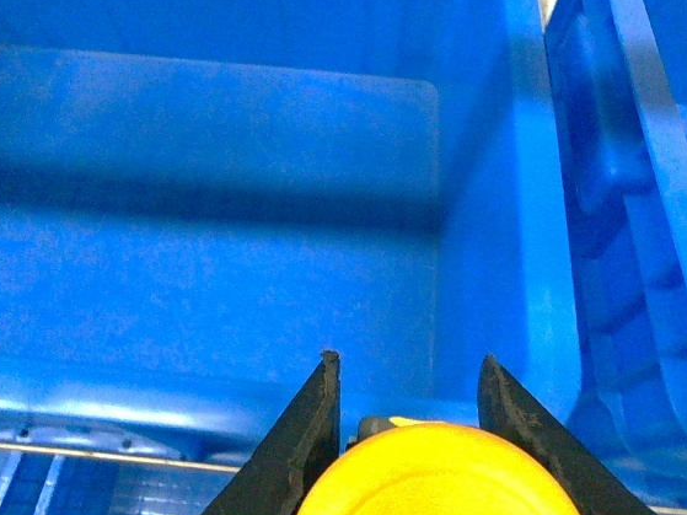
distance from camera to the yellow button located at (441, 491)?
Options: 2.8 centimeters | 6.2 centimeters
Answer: 6.2 centimeters
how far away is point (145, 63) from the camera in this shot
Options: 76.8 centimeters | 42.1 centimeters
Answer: 42.1 centimeters
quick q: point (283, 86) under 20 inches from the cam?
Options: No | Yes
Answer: Yes
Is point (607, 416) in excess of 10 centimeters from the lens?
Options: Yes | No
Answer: Yes
